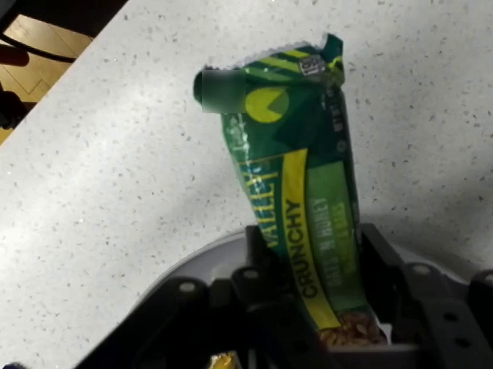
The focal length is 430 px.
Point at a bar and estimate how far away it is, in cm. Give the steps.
Pixel: (288, 141)
Edges: (266, 56), (303, 305)
Span in pixels = √((303 − 266)² + (305 − 56)²) = 252 px
Real span ≈ 8.4 cm
Distance = focal length × real span / span in pixels = 430 × 8.4 / 252 = 14.3 cm
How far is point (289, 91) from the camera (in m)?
0.127
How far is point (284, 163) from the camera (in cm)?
13.3
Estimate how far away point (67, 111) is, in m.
0.261
